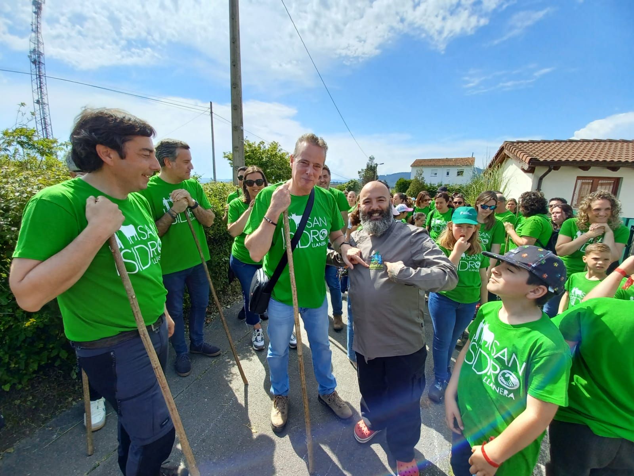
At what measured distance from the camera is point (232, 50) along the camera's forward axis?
7402 millimetres

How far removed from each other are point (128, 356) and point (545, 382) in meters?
2.04

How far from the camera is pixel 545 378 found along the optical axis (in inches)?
49.1

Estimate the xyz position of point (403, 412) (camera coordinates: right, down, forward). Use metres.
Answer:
(0.62, 1.24, 1.97)

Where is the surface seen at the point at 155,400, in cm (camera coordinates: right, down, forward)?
(-89, 89, 153)

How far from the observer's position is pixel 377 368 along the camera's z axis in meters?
2.08

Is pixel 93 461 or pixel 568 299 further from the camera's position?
pixel 568 299

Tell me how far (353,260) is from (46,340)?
2.77m

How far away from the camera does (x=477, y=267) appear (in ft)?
9.09

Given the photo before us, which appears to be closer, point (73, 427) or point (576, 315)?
point (576, 315)

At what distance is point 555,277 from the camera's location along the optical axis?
1.40 m

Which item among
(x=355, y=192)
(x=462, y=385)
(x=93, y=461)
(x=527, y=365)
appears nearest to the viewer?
(x=527, y=365)

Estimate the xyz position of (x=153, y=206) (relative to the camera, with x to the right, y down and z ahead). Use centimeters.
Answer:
(-165, -31, 281)

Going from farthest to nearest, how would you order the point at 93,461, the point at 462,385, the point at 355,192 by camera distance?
1. the point at 355,192
2. the point at 93,461
3. the point at 462,385

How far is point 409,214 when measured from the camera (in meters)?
6.68

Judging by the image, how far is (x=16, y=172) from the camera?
2.85 metres

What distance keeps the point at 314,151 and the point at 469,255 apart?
1.87m

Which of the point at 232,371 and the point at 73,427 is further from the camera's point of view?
the point at 232,371

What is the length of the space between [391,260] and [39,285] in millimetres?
1853

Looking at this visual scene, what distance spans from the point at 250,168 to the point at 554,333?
3384mm

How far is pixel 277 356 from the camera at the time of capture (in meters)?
2.45

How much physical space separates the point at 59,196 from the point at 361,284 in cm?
175

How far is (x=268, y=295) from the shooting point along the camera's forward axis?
7.77 feet
